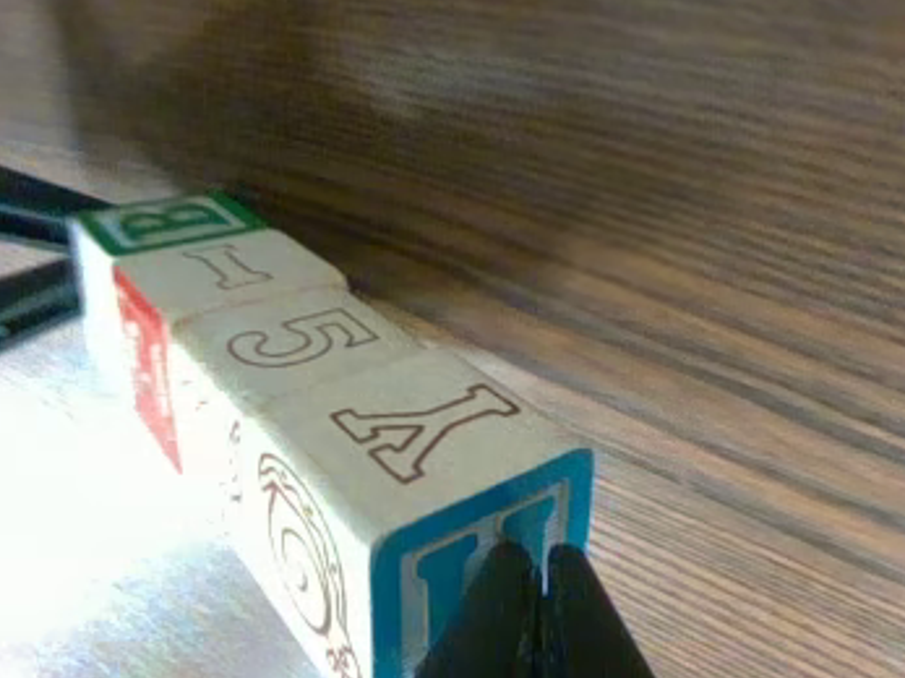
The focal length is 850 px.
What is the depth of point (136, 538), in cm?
25.9
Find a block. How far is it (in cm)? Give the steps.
Position in the image: (181, 259)
Endpoints: (100, 370), (247, 211)
Size in the image = sqrt((247 - 100)^2 + (370 - 211)^2) = 217 px
Physical size: about 4.1 cm
Depth = focal length * physical size / size in the image = 850 * 4.1 / 217 = 16.1 cm
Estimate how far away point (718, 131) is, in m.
0.120
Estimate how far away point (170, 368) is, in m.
0.129
